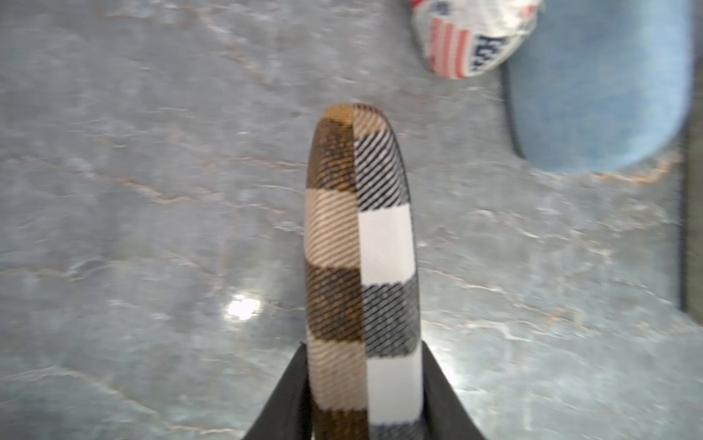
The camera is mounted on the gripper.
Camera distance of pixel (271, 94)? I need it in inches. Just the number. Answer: 5.1
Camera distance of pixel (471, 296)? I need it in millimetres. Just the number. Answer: 147
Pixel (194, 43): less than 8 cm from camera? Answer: no
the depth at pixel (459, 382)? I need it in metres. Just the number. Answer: 0.147
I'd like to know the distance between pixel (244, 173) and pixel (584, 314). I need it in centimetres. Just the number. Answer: 22.1
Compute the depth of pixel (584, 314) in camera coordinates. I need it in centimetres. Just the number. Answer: 15.6
